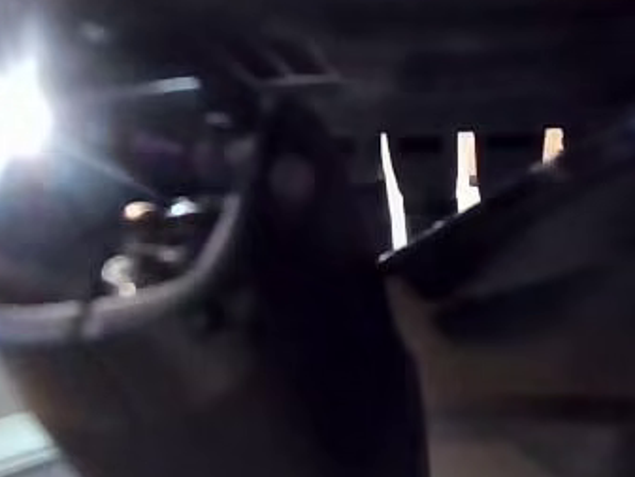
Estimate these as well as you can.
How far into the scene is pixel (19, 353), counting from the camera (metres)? 0.055 m.
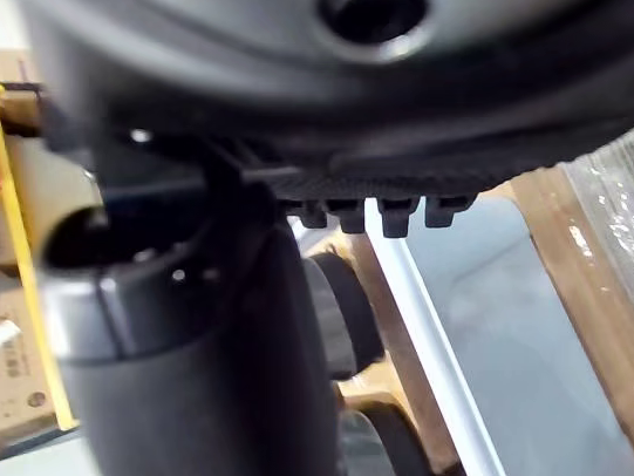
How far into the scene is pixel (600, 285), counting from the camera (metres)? 0.531 m.
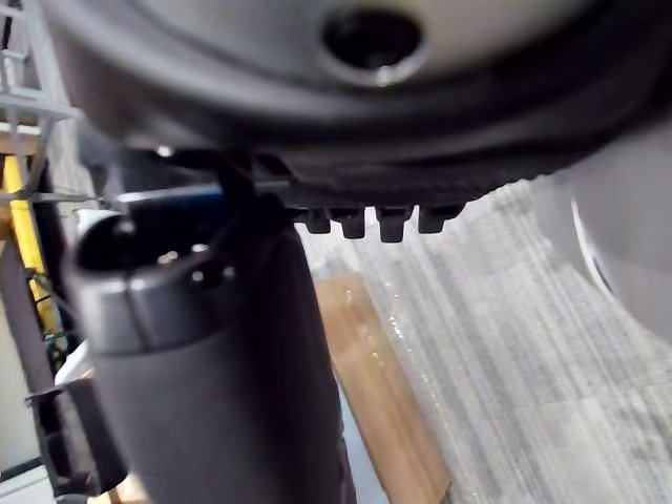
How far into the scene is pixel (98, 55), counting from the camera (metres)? 0.034 m.
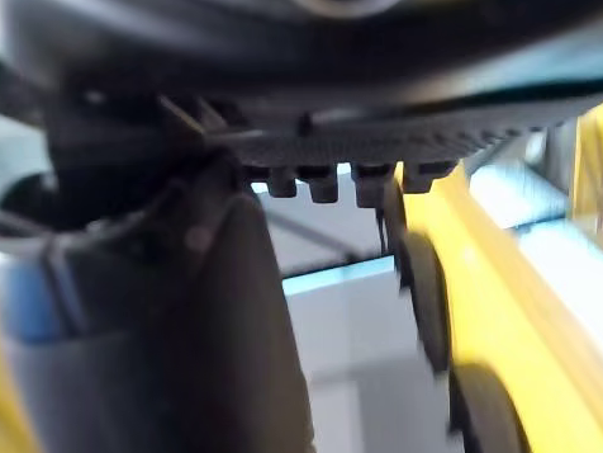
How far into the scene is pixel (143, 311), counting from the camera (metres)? 0.049 m.
